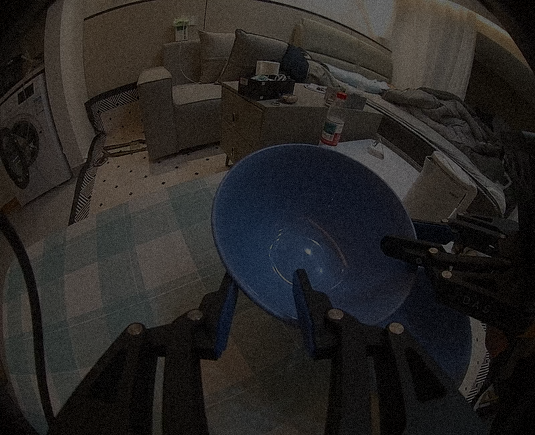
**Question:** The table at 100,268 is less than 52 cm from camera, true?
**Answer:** Yes.

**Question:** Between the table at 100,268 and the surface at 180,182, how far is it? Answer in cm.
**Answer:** 86.7 cm.

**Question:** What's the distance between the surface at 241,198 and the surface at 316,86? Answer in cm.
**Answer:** 101.7 cm.

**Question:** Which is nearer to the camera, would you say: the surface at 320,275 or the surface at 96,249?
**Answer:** The surface at 320,275.

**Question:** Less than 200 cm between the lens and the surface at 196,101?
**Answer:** Yes.

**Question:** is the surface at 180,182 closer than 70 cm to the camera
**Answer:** No.

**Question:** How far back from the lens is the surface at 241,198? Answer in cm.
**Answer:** 16.8 cm.

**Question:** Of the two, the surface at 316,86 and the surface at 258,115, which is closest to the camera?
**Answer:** The surface at 258,115.

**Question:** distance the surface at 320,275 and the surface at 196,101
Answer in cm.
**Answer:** 113.3 cm.

